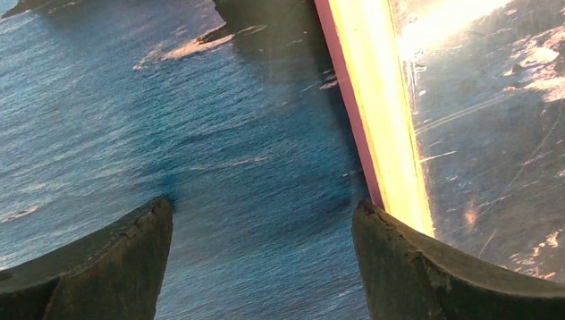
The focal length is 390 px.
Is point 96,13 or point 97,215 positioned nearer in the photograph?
point 96,13

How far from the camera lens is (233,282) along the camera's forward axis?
17.1cm

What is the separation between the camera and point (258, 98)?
134mm

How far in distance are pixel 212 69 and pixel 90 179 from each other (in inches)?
2.43

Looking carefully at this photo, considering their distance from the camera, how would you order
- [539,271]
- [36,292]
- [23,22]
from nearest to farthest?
[36,292] → [23,22] → [539,271]

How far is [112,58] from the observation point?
12.2 centimetres

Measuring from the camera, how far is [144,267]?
0.374 ft

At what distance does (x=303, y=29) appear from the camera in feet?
0.411

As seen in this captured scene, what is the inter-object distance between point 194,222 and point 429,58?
0.107 m

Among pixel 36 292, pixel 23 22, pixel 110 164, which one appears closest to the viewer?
pixel 36 292

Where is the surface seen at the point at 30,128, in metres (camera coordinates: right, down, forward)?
(-0.086, -0.011, 0.128)

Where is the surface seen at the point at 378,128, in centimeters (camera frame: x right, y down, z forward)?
(3.5, -1.2, 14.2)

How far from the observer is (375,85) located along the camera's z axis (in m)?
0.133

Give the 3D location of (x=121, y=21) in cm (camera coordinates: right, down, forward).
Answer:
(-5.0, -4.3, 11.7)

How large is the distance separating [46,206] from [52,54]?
0.059 m

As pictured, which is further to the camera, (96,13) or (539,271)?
(539,271)

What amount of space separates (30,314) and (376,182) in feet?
0.402

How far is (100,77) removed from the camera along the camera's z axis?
124 millimetres

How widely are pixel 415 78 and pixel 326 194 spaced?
0.180ft

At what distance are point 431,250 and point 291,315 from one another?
0.364ft

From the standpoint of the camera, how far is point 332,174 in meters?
0.152

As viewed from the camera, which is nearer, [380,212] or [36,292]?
[36,292]

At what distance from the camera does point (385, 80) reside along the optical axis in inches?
5.25
